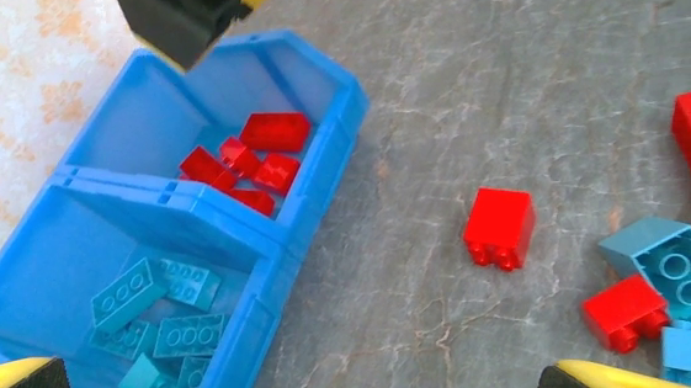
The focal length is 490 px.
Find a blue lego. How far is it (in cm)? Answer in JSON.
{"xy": [195, 335], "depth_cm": 37.3}
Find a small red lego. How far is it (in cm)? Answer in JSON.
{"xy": [269, 132], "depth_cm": 46.3}
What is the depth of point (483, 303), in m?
0.31
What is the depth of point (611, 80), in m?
0.34
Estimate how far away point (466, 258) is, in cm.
32.8
